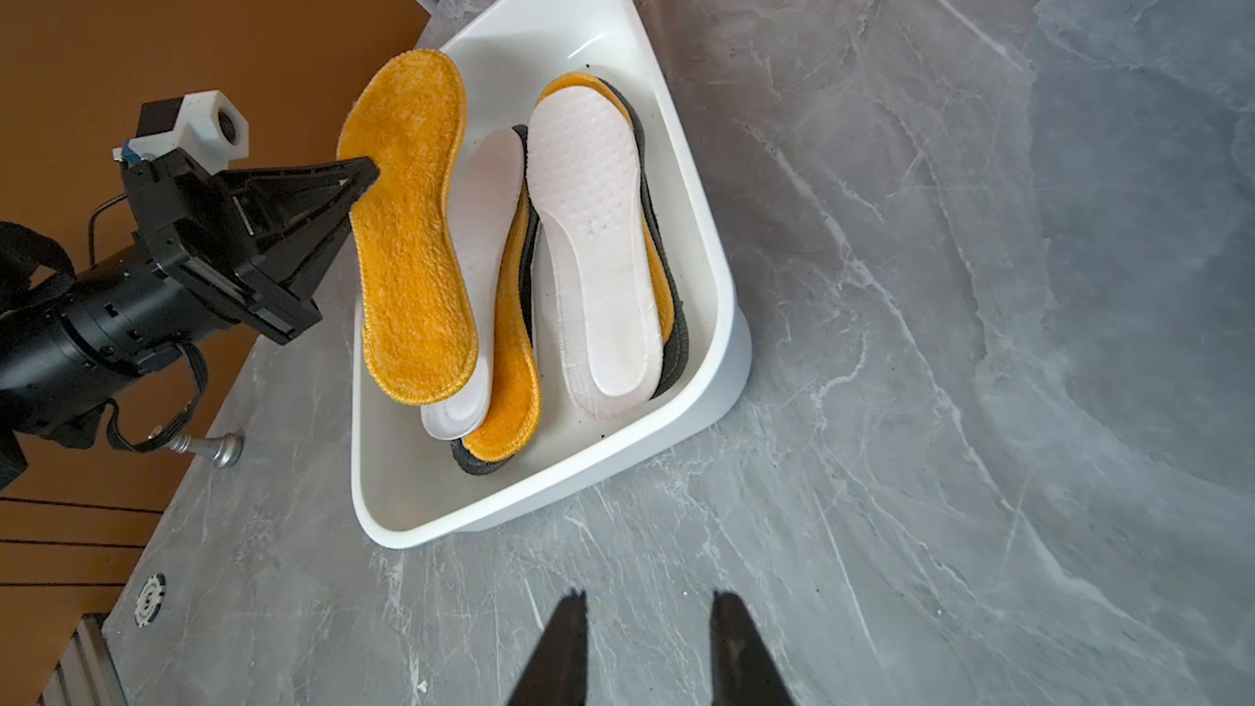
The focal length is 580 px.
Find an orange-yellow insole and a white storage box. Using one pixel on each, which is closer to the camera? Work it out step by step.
Orange-yellow insole: at (404, 127), depth ≈ 35.8 cm
White storage box: at (565, 23), depth ≈ 46.3 cm
Depths: 35.8 < 46.3
Closer to the camera: orange-yellow insole
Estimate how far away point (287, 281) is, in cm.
31.1
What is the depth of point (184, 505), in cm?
55.6
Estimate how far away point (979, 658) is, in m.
0.23
